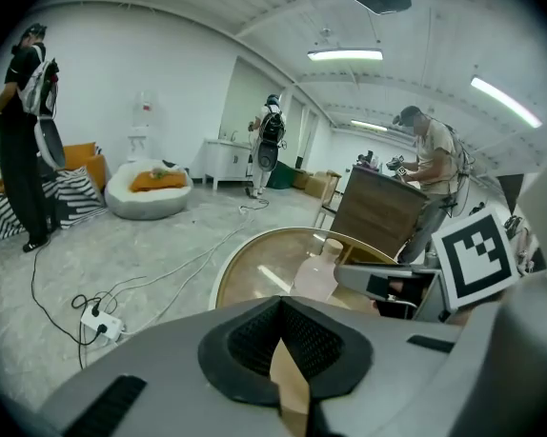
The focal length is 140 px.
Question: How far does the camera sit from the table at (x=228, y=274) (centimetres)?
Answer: About 27.0 cm

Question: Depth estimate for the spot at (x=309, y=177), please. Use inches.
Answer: About 143.0 in

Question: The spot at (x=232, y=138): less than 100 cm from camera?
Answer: No

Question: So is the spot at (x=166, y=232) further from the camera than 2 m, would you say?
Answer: No

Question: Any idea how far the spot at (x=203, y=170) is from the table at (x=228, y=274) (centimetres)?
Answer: About 255.9 cm

